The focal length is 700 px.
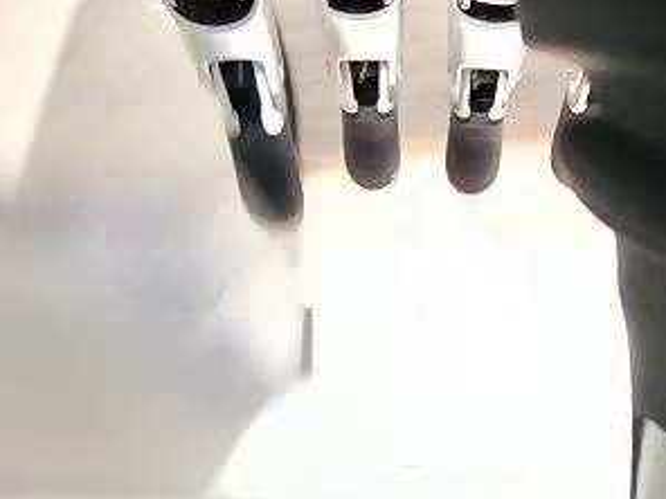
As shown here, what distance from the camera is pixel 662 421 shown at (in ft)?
0.232

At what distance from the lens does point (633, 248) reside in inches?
2.67

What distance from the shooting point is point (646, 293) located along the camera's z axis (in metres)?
0.068

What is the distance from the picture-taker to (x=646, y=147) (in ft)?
0.202

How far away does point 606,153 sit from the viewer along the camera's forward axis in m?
0.065

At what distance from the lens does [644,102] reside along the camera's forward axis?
0.200ft

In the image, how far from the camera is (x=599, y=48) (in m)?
0.062

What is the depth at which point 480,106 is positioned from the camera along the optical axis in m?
0.166
